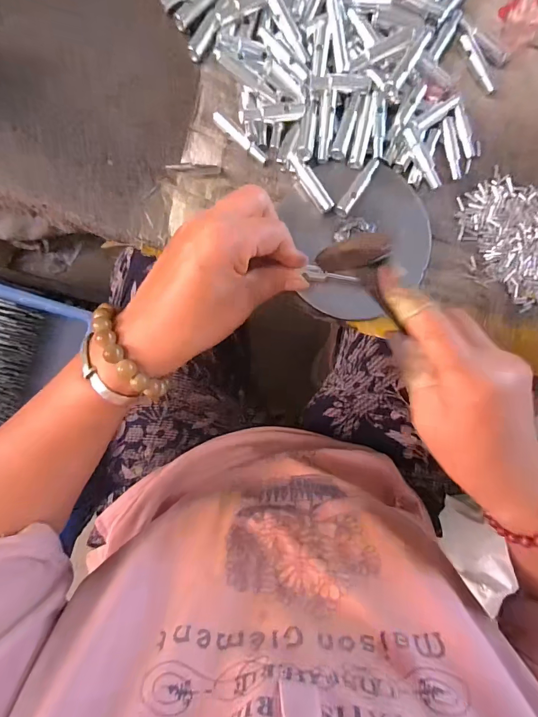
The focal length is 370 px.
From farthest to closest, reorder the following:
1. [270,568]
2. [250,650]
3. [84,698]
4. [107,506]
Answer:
1. [107,506]
2. [270,568]
3. [250,650]
4. [84,698]

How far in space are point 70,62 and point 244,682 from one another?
16.84 inches

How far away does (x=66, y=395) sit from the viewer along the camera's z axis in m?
0.246

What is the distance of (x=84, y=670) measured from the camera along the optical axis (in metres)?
0.196

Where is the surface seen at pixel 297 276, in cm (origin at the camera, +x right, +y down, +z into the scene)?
(2.1, -6.2, 28.1)

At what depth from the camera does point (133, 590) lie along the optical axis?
239 millimetres

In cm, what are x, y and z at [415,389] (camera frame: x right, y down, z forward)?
(9.8, 2.0, 24.8)

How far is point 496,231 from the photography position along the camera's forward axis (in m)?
0.317

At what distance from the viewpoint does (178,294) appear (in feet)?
0.743

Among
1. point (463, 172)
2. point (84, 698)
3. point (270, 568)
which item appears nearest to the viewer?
point (84, 698)

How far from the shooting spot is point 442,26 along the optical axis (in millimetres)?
313

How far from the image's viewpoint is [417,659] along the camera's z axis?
0.215 metres

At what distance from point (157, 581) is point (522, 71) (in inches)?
19.92

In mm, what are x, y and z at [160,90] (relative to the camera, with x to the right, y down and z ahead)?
(-84, -208, 288)

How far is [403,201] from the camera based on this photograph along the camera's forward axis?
1.014ft

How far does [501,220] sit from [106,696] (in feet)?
1.383

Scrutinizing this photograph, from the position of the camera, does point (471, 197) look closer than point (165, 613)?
No

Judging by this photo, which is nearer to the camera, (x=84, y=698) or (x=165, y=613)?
(x=84, y=698)

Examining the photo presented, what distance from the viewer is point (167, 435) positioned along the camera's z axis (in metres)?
0.454

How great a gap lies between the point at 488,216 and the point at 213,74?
10.03 inches

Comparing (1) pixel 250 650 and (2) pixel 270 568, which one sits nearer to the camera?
(1) pixel 250 650

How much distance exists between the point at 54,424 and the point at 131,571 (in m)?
0.113

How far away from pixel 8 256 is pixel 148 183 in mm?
702
